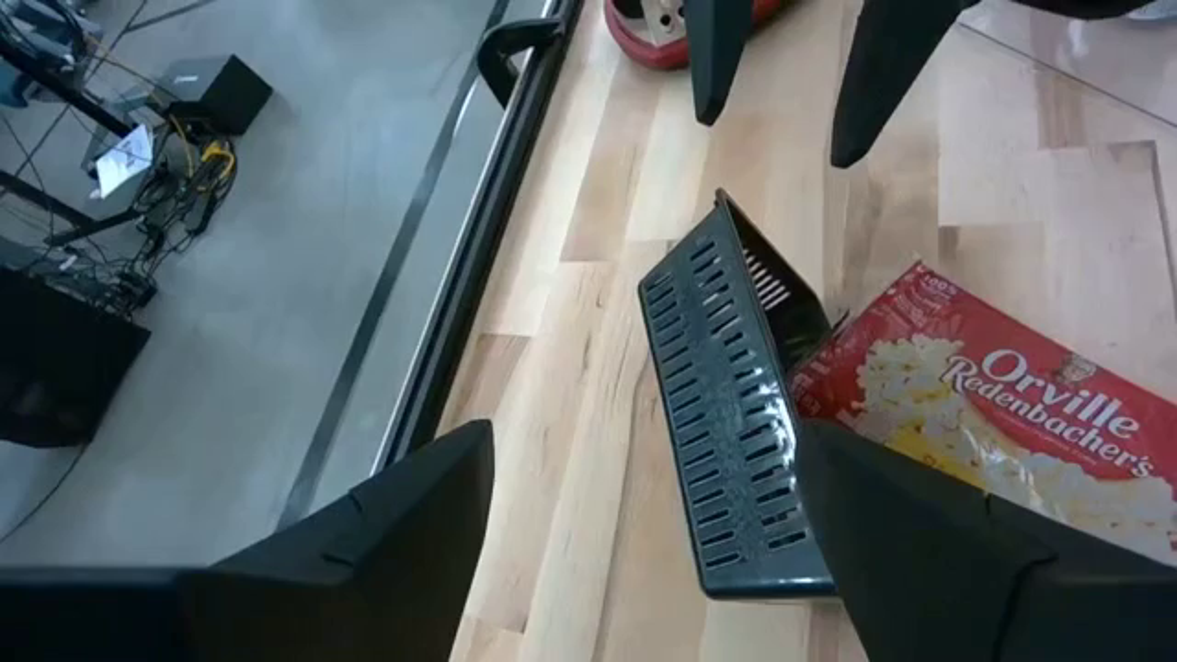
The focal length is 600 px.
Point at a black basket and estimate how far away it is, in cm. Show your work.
Location: (732, 313)
Opposite edges: (713, 212), (795, 595)
Size in pixels = sqrt((795 - 713)^2 + (595 - 212)^2) = 392 px
Actual size: about 13.7 cm
Depth = focal length * actual size / size in pixels = 600 * 13.7 / 392 = 21.0 cm
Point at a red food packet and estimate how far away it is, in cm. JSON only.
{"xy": [938, 376], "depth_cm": 24.0}
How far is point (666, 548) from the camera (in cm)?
28.5
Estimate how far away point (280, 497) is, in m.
1.63
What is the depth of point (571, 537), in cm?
30.7
